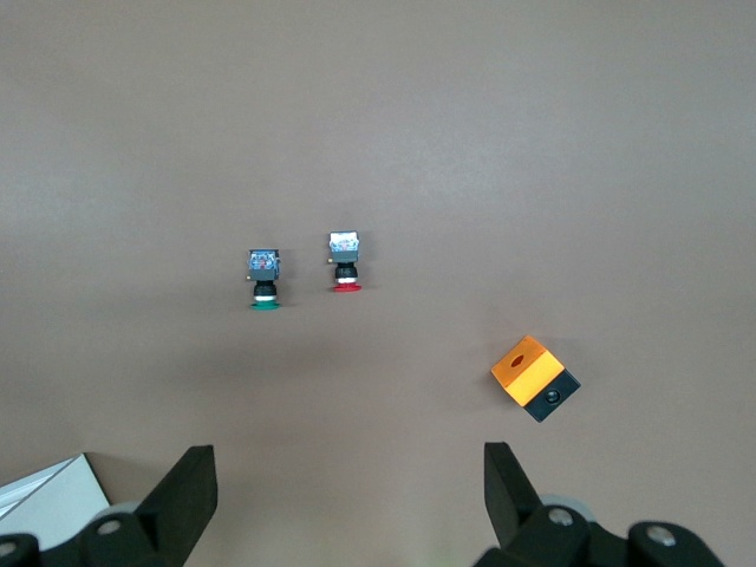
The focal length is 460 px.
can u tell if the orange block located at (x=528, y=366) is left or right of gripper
right
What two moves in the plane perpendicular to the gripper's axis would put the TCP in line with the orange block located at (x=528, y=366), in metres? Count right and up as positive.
[0.197, -0.087]
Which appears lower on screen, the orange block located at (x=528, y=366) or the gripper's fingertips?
the gripper's fingertips
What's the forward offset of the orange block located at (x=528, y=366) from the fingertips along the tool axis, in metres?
0.391
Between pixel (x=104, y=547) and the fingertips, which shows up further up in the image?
the fingertips
